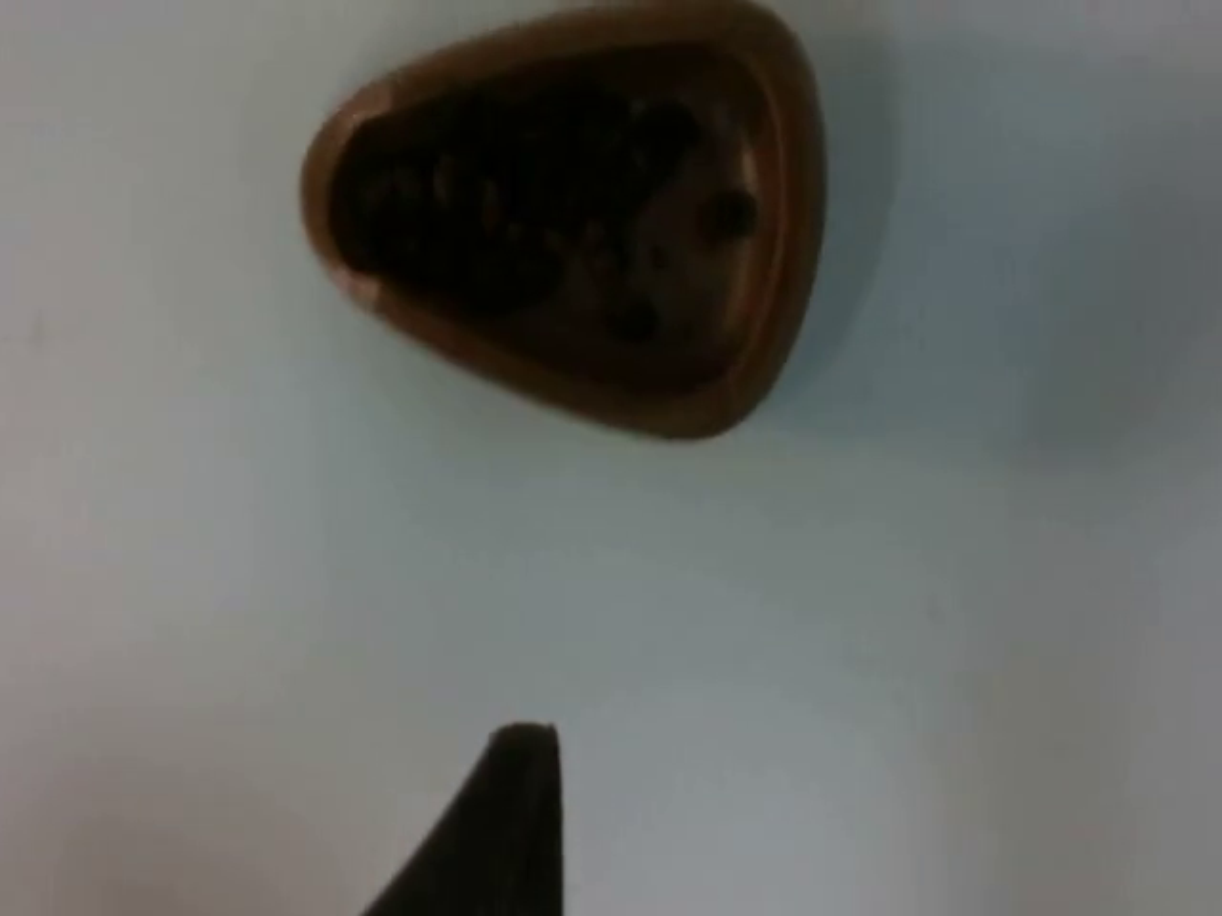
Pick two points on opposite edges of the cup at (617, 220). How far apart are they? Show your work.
Real span ≈ 9.7 cm
Edges: (302, 220), (823, 220)
Span in pixels = 823 − 302 = 521 px
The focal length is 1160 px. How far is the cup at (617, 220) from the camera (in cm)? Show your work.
Depth = focal length × real span / span in pixels = 1160 × 9.7 / 521 = 21.6 cm
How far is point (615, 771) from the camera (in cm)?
24.7
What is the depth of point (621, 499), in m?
0.240
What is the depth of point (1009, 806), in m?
0.242
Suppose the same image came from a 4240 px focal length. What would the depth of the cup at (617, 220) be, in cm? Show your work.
Depth = focal length × real span / span in pixels = 4240 × 9.7 / 521 = 78.9 cm
